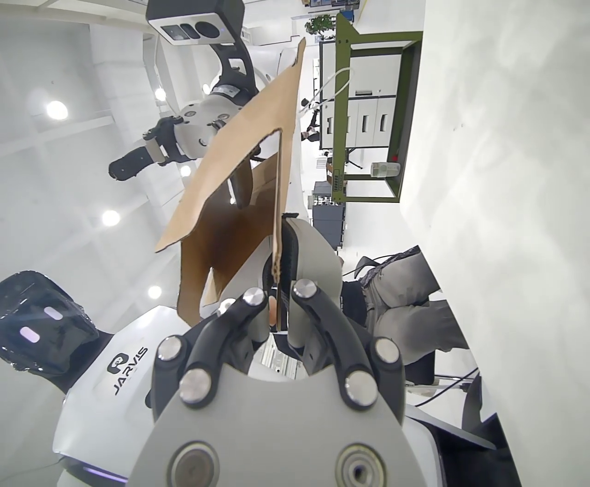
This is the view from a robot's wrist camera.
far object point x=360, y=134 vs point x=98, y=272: Point x=98, y=272.
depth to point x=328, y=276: 0.1 m.
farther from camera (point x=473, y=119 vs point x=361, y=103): Point x=361, y=103.
